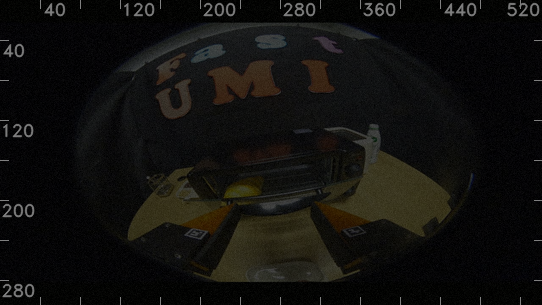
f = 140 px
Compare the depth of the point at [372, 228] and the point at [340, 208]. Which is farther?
The point at [340, 208].
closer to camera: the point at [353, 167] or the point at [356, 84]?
The point at [353, 167].
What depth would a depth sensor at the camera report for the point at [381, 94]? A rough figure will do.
About 66 centimeters.
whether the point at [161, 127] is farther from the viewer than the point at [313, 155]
Yes.
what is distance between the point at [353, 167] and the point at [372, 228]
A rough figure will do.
About 21 centimeters.
